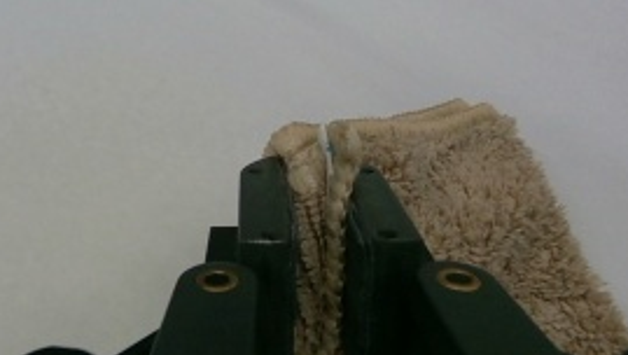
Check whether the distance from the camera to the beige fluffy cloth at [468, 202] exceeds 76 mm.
yes
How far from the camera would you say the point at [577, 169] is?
It's 199 mm away.
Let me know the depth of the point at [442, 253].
153 mm, roughly.
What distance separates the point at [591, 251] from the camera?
About 181 mm from the camera.
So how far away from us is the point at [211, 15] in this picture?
The camera is 236 mm from the point at [211, 15].
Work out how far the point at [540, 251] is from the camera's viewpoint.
Its depth is about 153 mm.
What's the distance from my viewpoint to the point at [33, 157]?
Around 189 mm.
